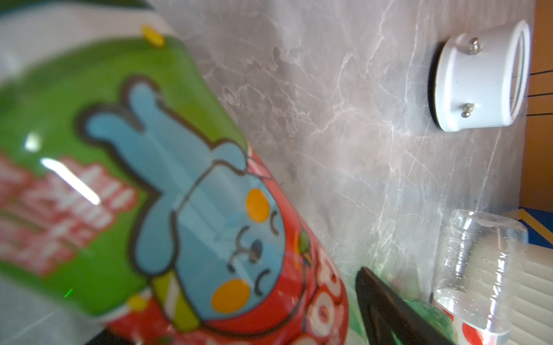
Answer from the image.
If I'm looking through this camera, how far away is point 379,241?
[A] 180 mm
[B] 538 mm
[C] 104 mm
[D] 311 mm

A

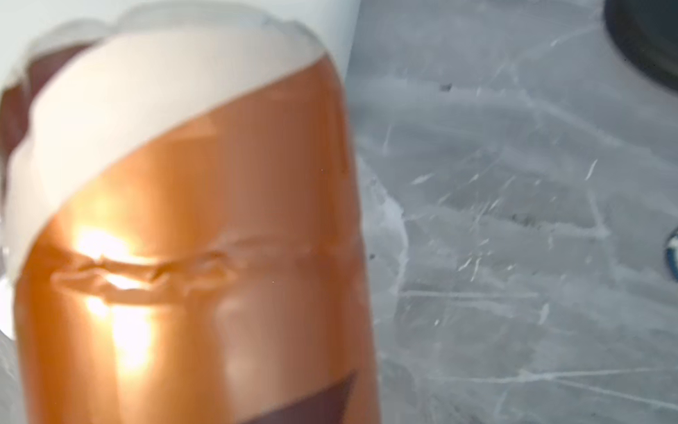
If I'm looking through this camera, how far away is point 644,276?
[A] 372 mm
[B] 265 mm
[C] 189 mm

B

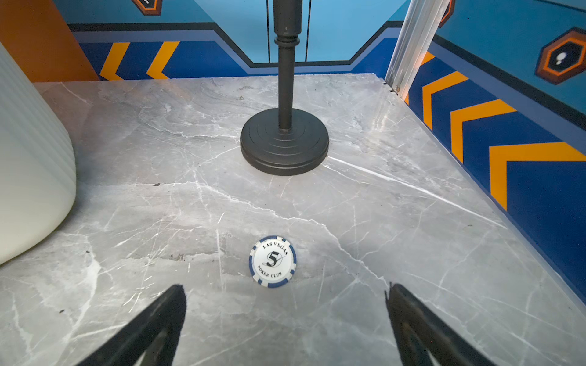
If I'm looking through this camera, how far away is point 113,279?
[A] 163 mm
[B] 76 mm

A

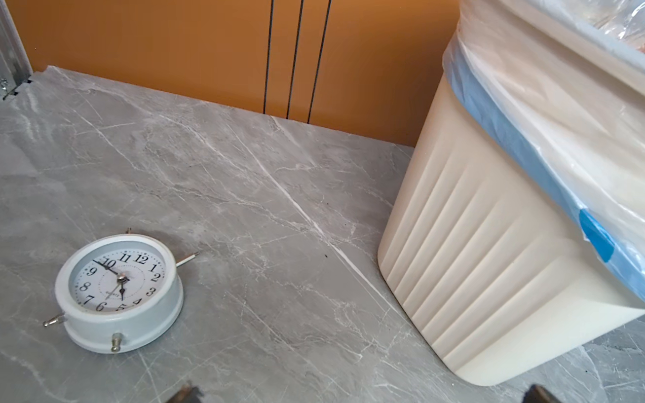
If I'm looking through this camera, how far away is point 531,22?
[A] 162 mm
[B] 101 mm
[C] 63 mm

A

